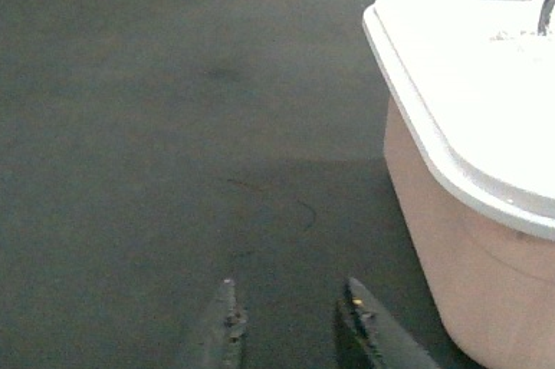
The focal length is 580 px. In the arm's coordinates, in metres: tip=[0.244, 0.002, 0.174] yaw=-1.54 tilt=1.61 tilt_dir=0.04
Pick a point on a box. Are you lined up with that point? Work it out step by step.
Box: at (529, 247)
Going straight down, the gripper lands: below the image
Error right in the image: about 0.137 m
Error up in the image: about 0.151 m
Image right, in the arm's axes = (cos(yaw), sin(yaw)) = (cos(-1.54), sin(-1.54)) = (0.031, -1.000)
Image up, in the arm's axes = (-sin(yaw), cos(yaw)) = (1.000, 0.031)
Move = error right * image right + error up * image up = 0.137 * (0.031, -1.000) + 0.151 * (1.000, 0.031) = (0.155, -0.132) m
Goal = tip + move = (0.244, 0.002) + (0.155, -0.132) = (0.399, -0.130) m
Distance to move = sqrt(0.155^2 + (-0.132)^2) = 0.204 m
Lined up (within 0.02 m)? 0.204 >= 0.02, so no
